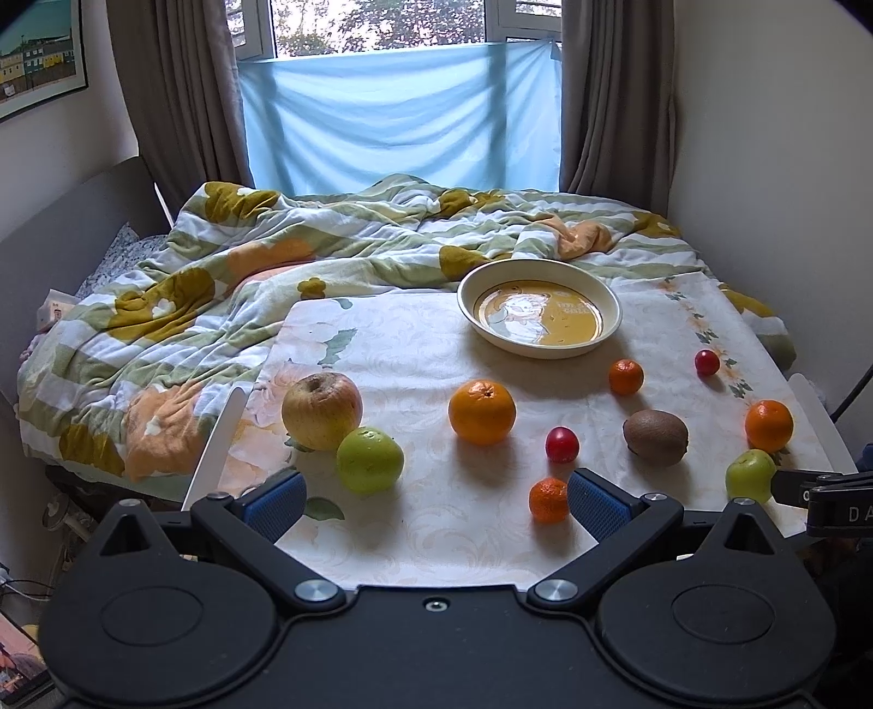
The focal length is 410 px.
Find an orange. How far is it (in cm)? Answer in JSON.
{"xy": [480, 407], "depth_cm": 32.7}
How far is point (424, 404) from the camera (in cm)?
38.8
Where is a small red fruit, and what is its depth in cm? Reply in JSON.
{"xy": [562, 444], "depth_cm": 32.2}
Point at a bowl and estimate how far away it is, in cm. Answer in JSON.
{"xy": [492, 274], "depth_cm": 51.7}
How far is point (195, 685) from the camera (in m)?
0.035
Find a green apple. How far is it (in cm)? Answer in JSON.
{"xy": [368, 454], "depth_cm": 29.7}
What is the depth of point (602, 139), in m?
1.227
